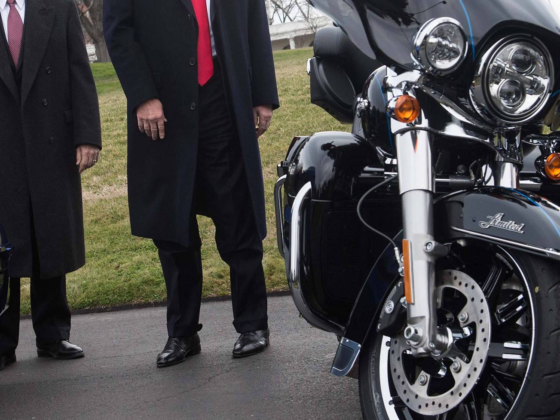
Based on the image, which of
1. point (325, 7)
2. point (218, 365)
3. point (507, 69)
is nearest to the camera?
point (507, 69)

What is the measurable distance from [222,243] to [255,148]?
48 cm

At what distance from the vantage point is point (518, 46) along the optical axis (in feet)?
8.82

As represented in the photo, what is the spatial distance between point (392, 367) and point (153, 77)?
88.7 inches

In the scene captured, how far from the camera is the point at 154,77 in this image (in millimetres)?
4611

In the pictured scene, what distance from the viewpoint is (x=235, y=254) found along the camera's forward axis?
4.76m

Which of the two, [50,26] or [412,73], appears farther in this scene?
[50,26]

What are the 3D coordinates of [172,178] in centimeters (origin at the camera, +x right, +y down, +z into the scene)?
(-49, -15, 464)

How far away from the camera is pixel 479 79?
2673mm

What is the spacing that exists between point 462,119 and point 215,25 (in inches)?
82.6

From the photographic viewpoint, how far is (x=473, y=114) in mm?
2735

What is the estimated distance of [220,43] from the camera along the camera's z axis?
180 inches

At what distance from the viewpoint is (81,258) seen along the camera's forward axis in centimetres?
513

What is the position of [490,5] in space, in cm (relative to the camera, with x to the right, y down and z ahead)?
(57, -55, 270)

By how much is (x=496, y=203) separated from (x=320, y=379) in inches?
69.2

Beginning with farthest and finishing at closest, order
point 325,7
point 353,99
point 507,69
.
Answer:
1. point 353,99
2. point 325,7
3. point 507,69

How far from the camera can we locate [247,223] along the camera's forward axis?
4750 millimetres

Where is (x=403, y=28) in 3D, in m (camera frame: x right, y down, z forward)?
(0.36, -0.53, 2.91)

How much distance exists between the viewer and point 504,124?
270cm

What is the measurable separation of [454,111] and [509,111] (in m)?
0.15

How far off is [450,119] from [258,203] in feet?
6.62

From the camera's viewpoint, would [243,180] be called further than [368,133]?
Yes

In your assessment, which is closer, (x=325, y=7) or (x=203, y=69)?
(x=325, y=7)
